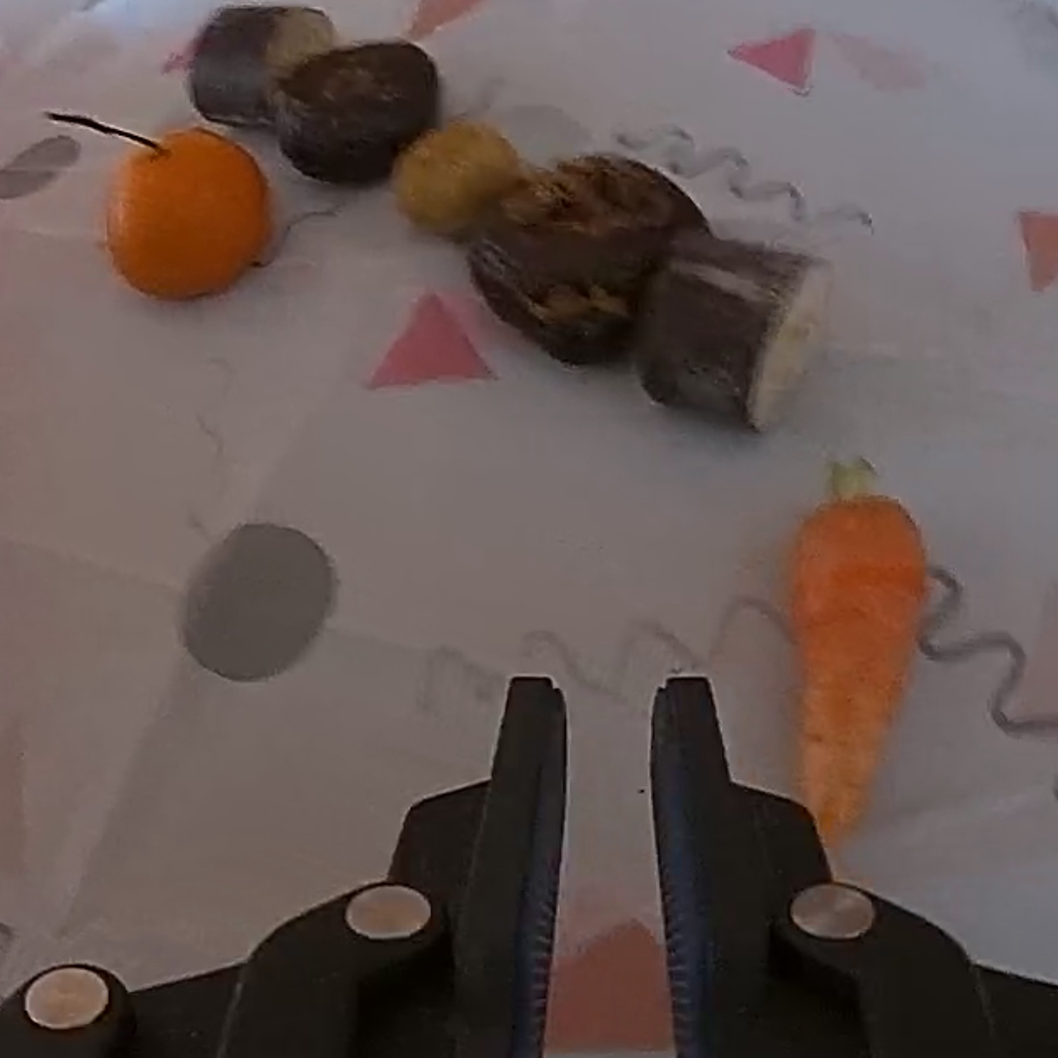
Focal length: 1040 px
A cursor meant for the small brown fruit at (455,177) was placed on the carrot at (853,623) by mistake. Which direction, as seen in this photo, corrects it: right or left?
Left
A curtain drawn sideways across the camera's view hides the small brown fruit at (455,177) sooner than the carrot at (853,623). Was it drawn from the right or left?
Left
